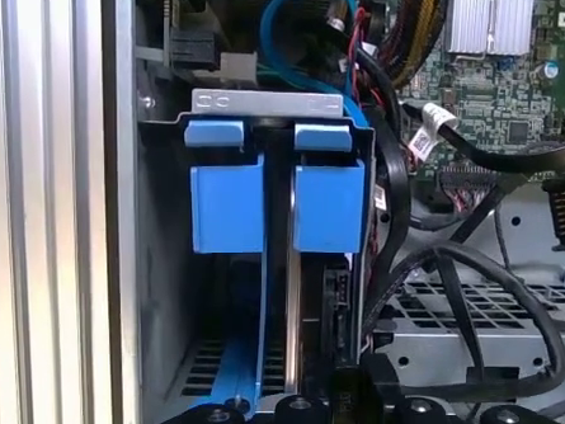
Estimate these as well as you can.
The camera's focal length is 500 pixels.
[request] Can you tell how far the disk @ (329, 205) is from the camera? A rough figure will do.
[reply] 0.15 metres.
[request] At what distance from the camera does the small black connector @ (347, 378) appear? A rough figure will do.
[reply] 0.15 metres.
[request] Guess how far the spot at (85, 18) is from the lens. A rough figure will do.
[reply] 0.29 metres.
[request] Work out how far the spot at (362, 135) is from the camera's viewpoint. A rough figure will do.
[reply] 0.15 metres.
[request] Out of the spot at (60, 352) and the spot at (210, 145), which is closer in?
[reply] The spot at (210, 145).
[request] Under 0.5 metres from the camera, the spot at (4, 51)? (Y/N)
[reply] Y.
